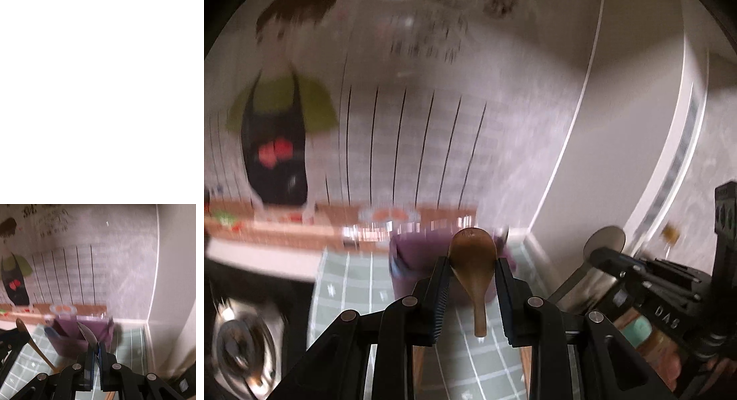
depth to pixel (145, 226) ... 0.231 m
farther object (pixel (67, 380) | the metal spoon at (88, 335)) ... the metal spoon at (88, 335)
distance from camera to pixel (92, 358) ... 0.085 m
depth of pixel (1, 328) ... 0.470 m
depth at pixel (13, 282) ... 0.389 m
range to pixel (97, 378) ... 0.263 m
pixel (25, 295) camera range ... 0.415 m
